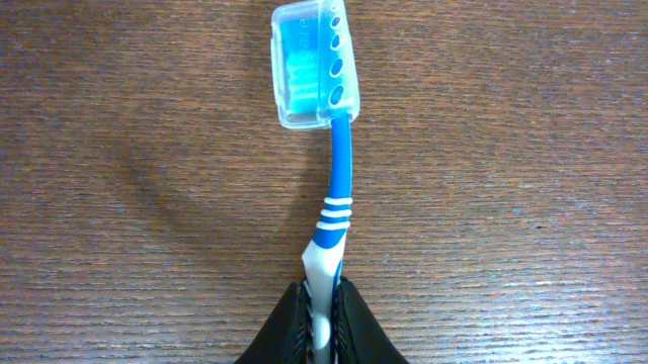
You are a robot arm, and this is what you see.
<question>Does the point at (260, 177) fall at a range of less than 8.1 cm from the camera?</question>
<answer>No.</answer>
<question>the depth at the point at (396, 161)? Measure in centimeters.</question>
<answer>10.7</answer>
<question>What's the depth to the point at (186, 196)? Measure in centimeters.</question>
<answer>10.4</answer>
